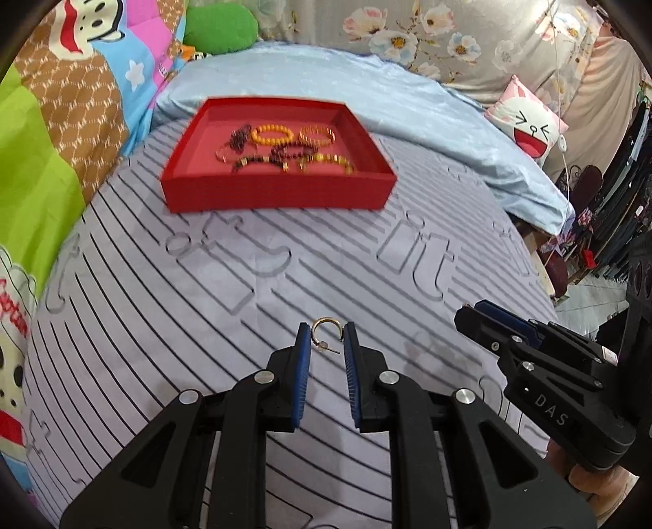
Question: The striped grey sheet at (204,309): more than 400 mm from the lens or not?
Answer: No

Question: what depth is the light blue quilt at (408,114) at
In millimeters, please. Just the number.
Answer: 467

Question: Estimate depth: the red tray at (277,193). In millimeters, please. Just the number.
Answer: 235

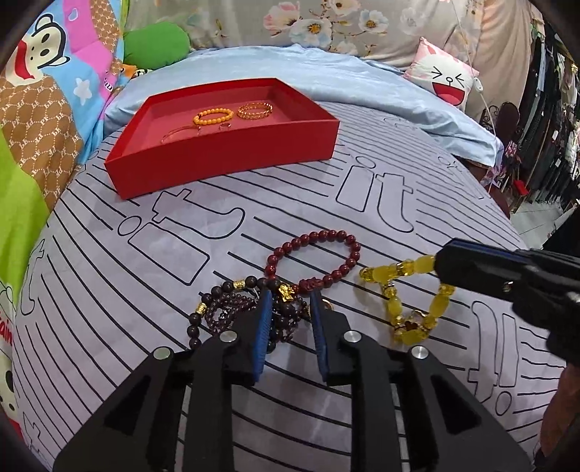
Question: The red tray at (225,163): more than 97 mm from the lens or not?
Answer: Yes

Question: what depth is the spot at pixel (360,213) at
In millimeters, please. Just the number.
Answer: 193

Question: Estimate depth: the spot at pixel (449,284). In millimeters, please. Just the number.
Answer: 85

